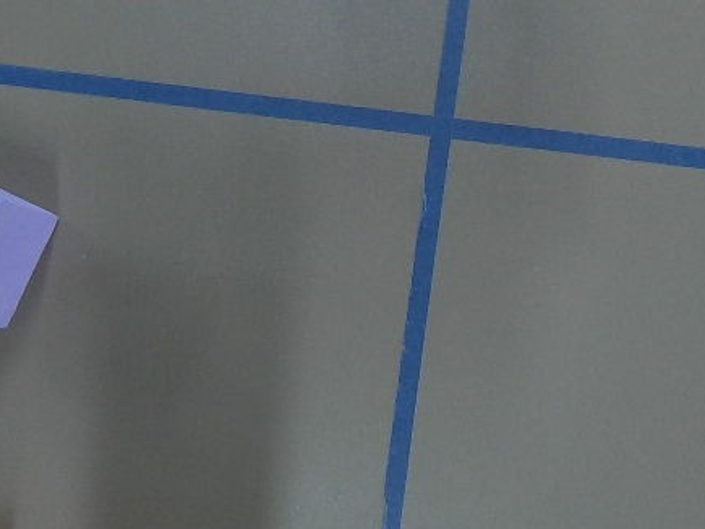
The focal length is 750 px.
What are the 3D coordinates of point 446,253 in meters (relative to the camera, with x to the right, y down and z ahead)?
(0.046, -0.005, 0.369)

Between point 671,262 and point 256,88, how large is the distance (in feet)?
0.72

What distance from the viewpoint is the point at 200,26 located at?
14.71 inches

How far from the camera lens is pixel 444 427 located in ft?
1.20

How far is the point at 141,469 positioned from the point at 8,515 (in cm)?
7.0

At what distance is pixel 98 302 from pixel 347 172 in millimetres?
139

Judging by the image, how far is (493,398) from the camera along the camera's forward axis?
14.41 inches

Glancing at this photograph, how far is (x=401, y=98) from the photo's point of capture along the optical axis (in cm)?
37.2

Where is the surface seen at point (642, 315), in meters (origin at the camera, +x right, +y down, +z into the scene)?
(0.141, 0.025, 0.368)

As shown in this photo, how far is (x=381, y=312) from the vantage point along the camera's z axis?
0.37 meters

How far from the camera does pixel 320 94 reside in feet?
1.22

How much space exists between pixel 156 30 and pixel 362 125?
0.11 m

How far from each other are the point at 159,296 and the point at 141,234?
32 millimetres

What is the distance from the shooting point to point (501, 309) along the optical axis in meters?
0.37

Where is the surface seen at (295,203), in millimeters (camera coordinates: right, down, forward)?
(-28, -30, 370)

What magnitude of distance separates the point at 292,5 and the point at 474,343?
0.622ft

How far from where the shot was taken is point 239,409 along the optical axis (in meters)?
0.36

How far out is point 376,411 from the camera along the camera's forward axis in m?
0.36
